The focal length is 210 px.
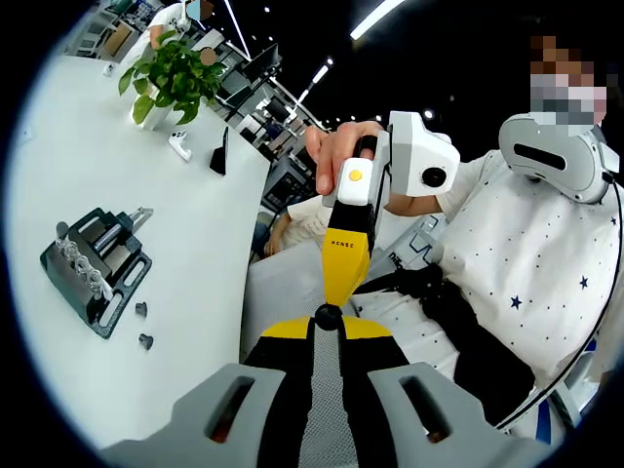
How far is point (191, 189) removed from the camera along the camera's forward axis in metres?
0.400

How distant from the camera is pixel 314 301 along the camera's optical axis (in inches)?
11.97

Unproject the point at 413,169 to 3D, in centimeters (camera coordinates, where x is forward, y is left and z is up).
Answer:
(15.9, -8.1, 5.1)

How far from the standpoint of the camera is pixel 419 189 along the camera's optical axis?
17.6cm

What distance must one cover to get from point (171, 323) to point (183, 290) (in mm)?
60

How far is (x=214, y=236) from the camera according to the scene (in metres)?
0.370

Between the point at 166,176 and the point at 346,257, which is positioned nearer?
the point at 346,257

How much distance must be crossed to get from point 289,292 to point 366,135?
265 millimetres

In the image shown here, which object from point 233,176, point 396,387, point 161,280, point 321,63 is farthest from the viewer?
point 321,63

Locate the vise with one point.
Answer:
[98, 264]

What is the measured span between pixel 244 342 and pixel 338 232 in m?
0.263

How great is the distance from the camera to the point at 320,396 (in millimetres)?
219

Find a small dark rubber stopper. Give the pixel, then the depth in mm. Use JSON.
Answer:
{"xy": [329, 316], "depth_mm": 113}

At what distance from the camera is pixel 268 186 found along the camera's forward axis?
2366 millimetres

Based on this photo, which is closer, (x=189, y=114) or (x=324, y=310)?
(x=324, y=310)

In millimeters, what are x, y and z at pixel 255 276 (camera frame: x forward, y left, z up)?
(364, 121, -90)

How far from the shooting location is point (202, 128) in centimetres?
73.1

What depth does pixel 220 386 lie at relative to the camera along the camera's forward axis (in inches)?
1.76

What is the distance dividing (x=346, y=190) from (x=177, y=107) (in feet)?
2.000
